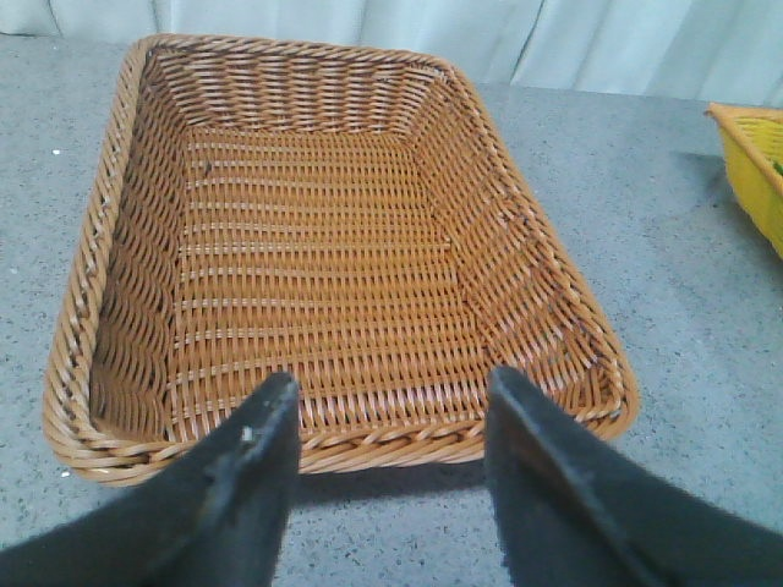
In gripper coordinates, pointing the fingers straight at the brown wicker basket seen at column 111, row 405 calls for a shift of 106 mm to the left and 60 mm down.
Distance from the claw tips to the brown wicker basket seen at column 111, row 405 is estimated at 161 mm.
